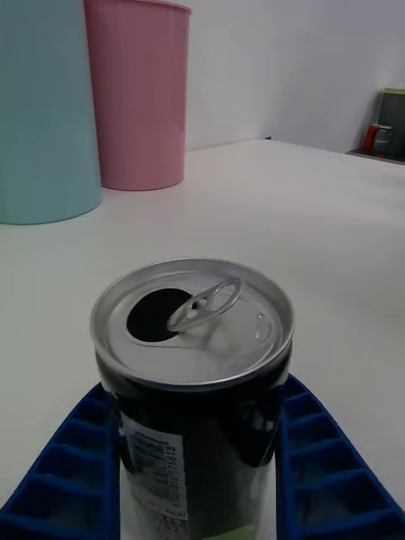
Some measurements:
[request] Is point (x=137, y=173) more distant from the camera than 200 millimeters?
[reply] Yes.
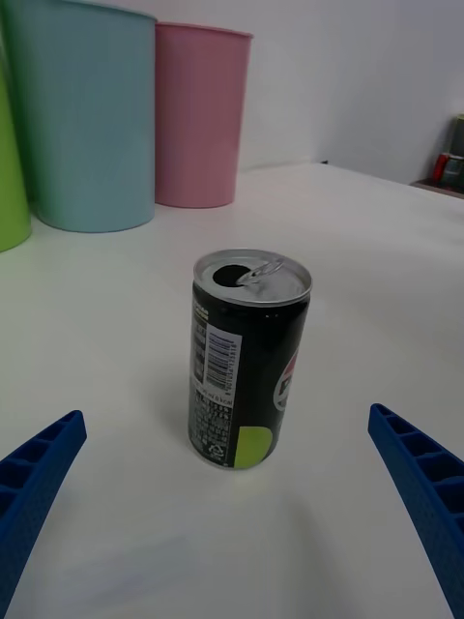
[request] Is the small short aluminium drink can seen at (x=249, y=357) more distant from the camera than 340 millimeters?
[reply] No.
